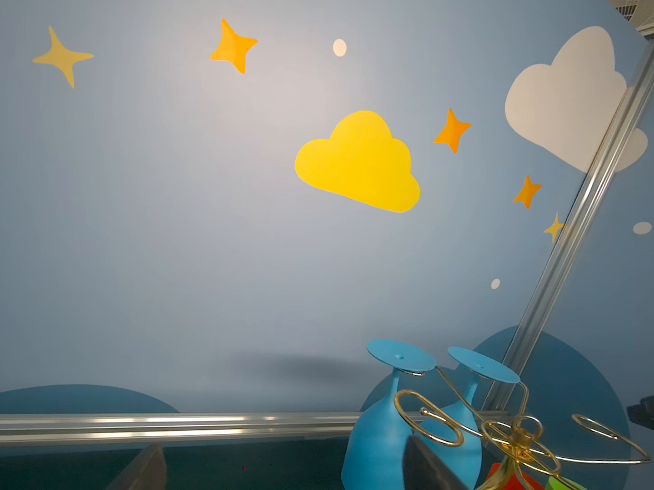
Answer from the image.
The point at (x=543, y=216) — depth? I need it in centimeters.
73.5cm

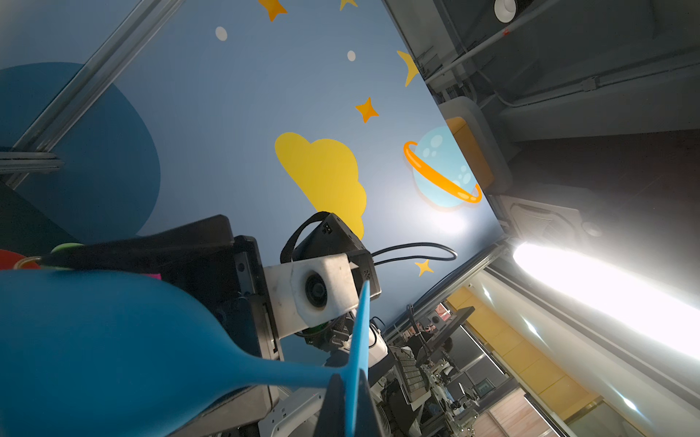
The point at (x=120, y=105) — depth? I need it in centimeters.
57.2cm

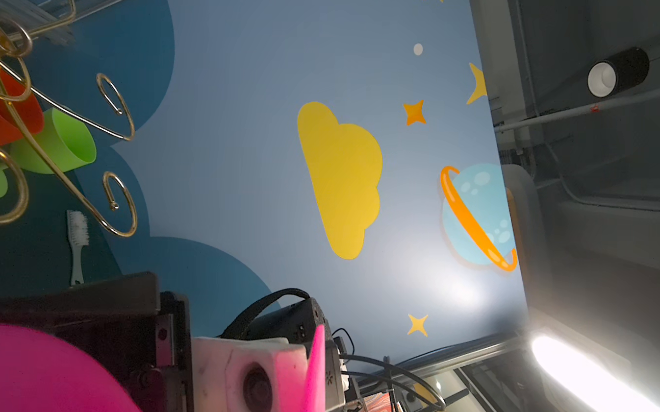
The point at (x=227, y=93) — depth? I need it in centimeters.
75.6cm

